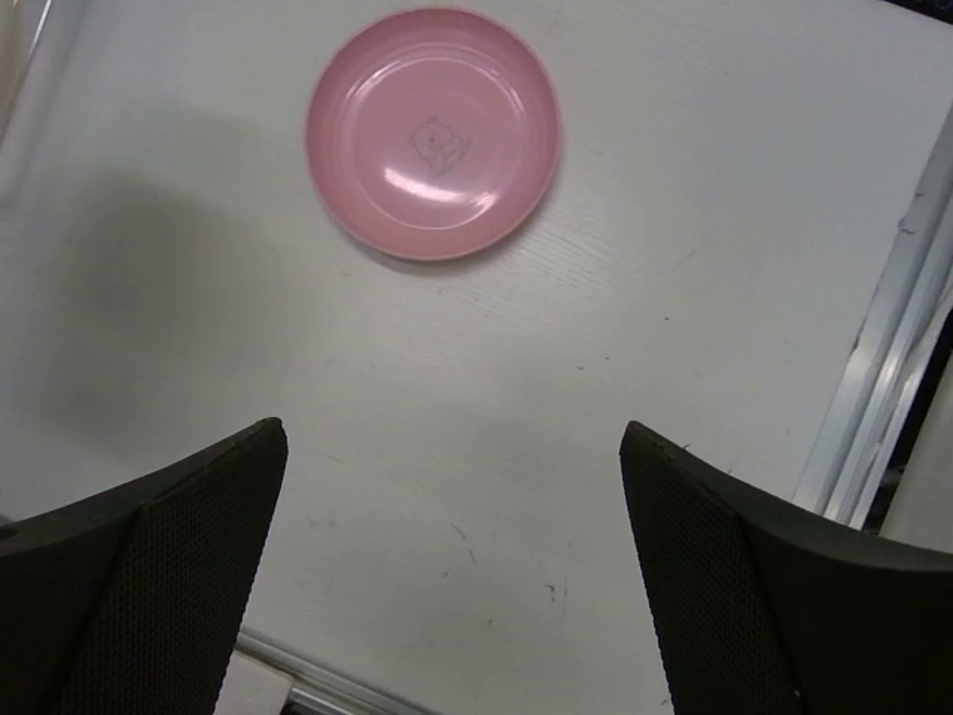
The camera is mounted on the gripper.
For the fingers to line up with the pink plate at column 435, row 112, the hand should shift 3 cm left.
The pink plate has a depth from the camera of 47 cm.
